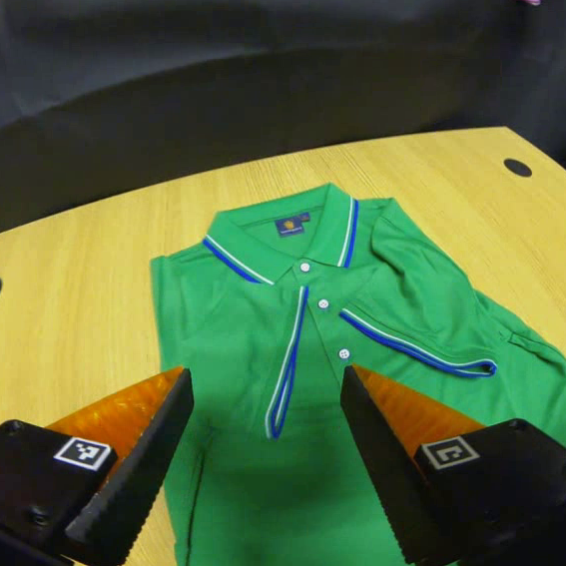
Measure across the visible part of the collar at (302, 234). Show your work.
Real span ≈ 15.7 cm
Edges: (217, 257), (356, 220)
Apparent span = sqrt((356 - 217)^2 + (257 - 220)^2) = 144 px
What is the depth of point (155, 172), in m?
0.433
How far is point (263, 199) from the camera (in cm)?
40.1
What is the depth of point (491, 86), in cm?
40.9
